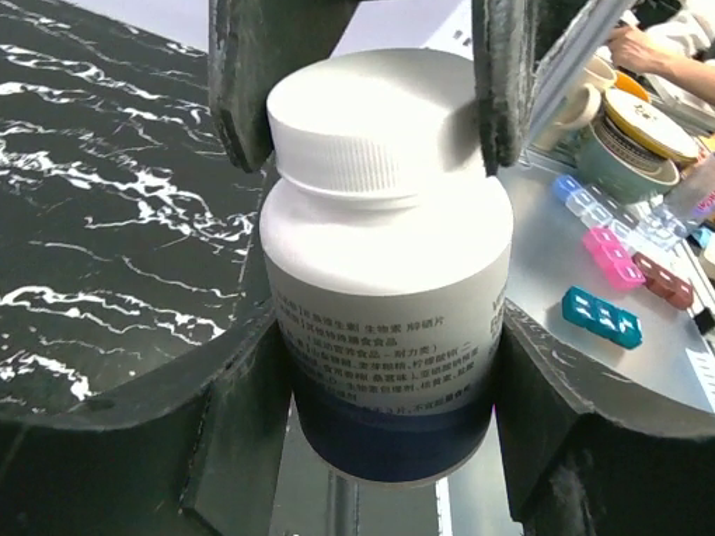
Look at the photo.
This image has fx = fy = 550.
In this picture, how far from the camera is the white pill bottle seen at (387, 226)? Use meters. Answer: 0.095 m
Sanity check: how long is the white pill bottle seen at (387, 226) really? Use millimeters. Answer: 92 mm
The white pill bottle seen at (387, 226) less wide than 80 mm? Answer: yes
